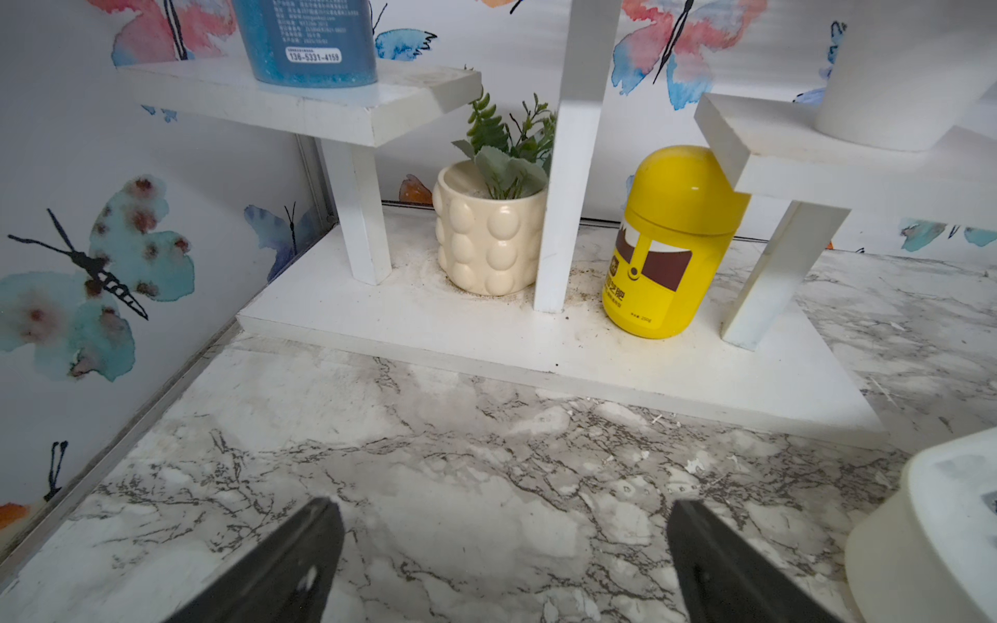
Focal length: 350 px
Please say whether the yellow container near (683, 215) lies to the right of the robot's hand.
yes
What depth does the camera see the yellow container near (683, 215) at in mm?
213mm
Tell me whether the hand should shift up or down, as the wrist camera sees it, to point at the yellow container near (683, 215).
up
